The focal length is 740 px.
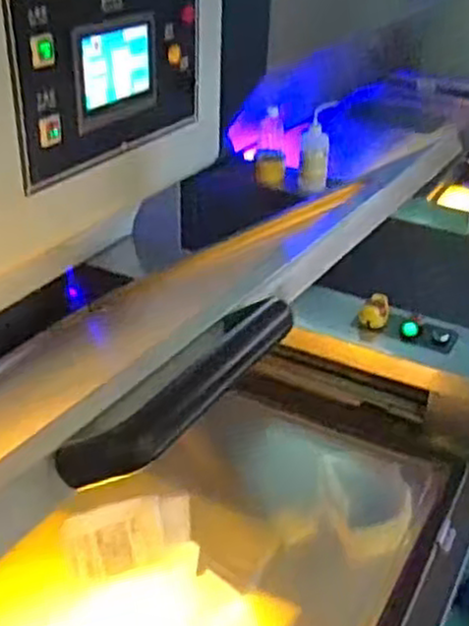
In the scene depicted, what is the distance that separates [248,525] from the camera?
1.23m

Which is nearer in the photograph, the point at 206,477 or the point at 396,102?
the point at 206,477

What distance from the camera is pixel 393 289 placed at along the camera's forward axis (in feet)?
6.43

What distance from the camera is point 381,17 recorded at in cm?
244.6

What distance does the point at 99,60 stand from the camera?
102.7 centimetres

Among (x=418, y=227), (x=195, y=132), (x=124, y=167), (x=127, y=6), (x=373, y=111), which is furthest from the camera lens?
(x=373, y=111)

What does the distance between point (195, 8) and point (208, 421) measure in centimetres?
72.8

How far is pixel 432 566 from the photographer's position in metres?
1.00

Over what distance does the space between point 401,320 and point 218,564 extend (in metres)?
0.52

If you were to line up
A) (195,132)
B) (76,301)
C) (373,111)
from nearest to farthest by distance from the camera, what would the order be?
1. (195,132)
2. (76,301)
3. (373,111)

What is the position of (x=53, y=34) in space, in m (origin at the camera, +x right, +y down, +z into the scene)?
(-0.227, -0.349, 0.943)

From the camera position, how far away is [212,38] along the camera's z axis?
1.25m

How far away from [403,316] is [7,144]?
729 millimetres

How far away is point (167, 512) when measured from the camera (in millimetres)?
1217

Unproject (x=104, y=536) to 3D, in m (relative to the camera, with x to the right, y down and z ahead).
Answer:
(-0.205, 0.356, 1.171)

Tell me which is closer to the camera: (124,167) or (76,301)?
(124,167)

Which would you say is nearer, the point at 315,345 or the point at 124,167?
the point at 124,167

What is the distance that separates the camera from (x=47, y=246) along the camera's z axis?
1078 millimetres

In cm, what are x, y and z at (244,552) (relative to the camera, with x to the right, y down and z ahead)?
(1.7, 39.4, 120.3)

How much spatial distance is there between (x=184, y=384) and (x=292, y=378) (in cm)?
101.9

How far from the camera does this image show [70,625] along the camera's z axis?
1.02 metres

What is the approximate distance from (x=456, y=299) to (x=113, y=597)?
3.783 ft

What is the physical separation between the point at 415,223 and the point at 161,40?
0.94 meters
